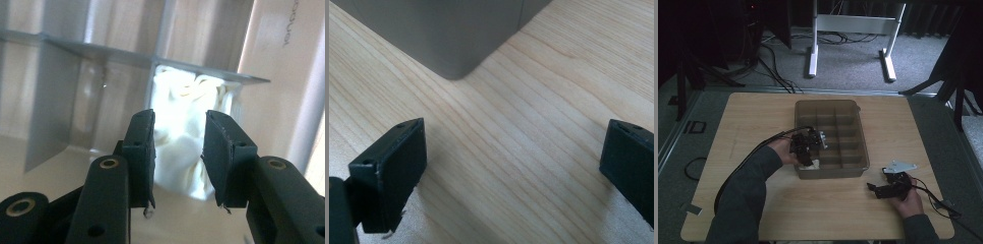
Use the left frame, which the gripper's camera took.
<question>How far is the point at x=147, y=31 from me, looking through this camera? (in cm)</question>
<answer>15.4 centimetres</answer>
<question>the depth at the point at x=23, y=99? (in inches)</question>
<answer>6.5 inches</answer>
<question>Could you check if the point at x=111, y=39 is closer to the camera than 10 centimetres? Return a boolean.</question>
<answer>false</answer>
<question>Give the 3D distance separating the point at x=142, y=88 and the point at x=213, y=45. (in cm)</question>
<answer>5.7 centimetres</answer>
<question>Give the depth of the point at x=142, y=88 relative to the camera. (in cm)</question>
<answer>16.0 centimetres</answer>
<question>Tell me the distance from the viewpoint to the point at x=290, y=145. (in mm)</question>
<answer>84 millimetres</answer>
